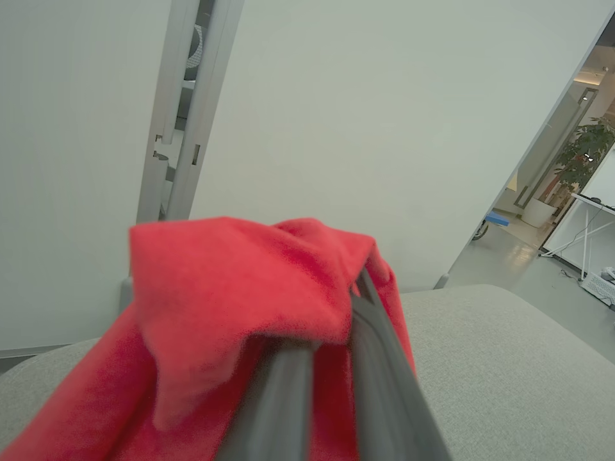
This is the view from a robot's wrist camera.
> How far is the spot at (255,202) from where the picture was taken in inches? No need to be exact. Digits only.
24
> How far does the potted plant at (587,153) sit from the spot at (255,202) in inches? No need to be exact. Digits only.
181
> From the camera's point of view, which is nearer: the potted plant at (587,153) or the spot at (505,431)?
spot at (505,431)
